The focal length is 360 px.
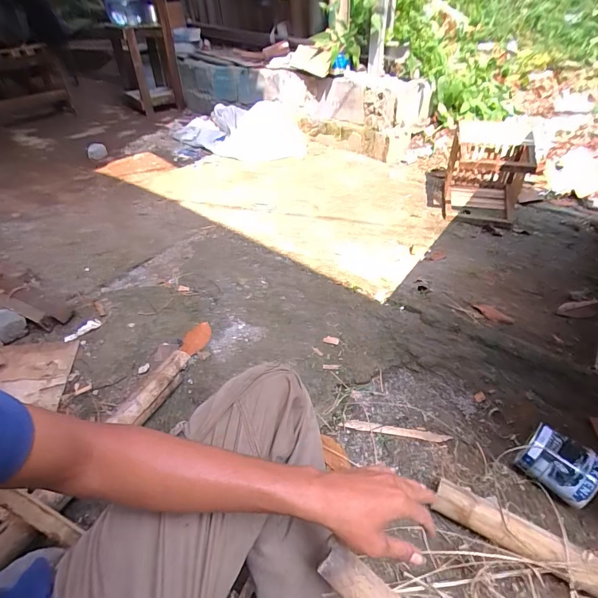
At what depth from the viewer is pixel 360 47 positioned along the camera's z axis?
204.4 cm

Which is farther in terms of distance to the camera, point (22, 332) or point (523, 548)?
point (22, 332)

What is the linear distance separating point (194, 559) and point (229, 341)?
2.359 feet

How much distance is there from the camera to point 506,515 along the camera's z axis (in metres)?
0.67

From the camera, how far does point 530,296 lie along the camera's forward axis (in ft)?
3.85

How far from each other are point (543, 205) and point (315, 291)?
3.817ft

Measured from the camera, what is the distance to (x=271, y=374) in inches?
20.04

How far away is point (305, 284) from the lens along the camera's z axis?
123.3 cm

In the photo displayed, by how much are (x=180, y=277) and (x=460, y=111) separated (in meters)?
1.94

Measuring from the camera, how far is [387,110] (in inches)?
77.01

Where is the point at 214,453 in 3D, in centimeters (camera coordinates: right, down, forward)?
(-8.9, 16.3, 37.9)

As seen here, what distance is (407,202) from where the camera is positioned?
167.4 cm

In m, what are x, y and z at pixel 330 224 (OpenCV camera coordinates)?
(0.134, -0.318, 1.535)

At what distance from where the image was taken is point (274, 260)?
133.5 cm

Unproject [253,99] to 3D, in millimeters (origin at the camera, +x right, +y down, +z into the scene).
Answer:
(-295, -1278, 2309)

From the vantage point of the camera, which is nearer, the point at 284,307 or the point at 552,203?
the point at 284,307

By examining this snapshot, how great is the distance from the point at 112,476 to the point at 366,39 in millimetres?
2387

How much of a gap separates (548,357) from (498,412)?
0.24 m

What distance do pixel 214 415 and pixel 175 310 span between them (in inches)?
30.30

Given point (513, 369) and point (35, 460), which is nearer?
point (35, 460)

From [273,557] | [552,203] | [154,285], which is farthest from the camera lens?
[552,203]

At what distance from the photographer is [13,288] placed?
1.18 m

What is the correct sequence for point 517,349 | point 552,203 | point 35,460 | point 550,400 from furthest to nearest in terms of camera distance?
point 552,203, point 517,349, point 550,400, point 35,460
